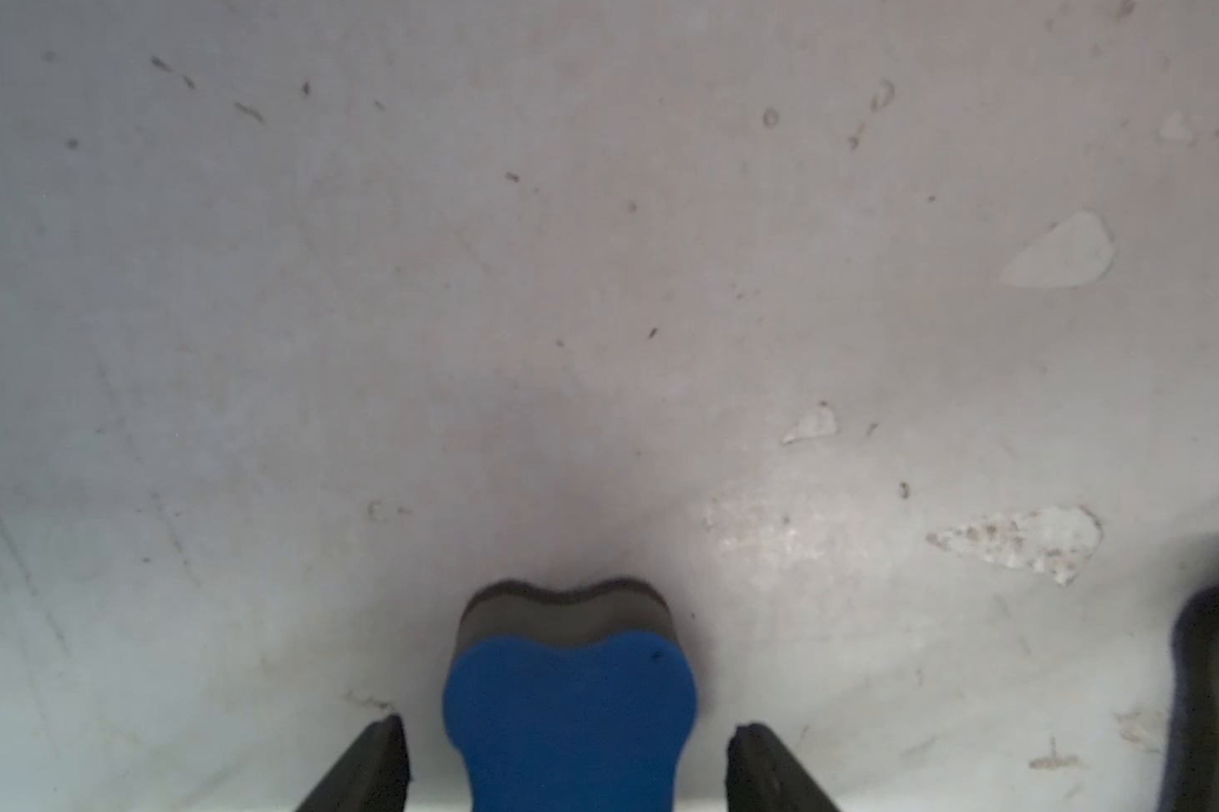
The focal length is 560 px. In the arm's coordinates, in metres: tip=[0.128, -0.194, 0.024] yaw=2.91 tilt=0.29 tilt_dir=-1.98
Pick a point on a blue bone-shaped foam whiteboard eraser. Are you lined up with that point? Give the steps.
Blue bone-shaped foam whiteboard eraser: pixel (570, 810)
Spot straight below the gripper: (576, 754)
Offset right in the image: about -0.002 m
Offset up in the image: about 0.000 m
Image right, in the arm's axes = (cos(yaw), sin(yaw)) = (cos(2.91), sin(2.91)) = (-0.973, 0.230)
Image up, in the arm's axes = (-sin(yaw), cos(yaw)) = (-0.230, -0.973)
Move = offset right * image right + offset up * image up = -0.002 * (-0.973, 0.230) + 0.000 * (-0.230, -0.973) = (0.002, 0.000) m
Target = tip + move = (0.128, -0.194) + (0.002, 0.000) = (0.130, -0.194) m
Distance to move = sqrt(0.002^2 + 0.000^2) = 0.002 m
Lined up (within 0.02 m)? 0.002 < 0.02, so yes
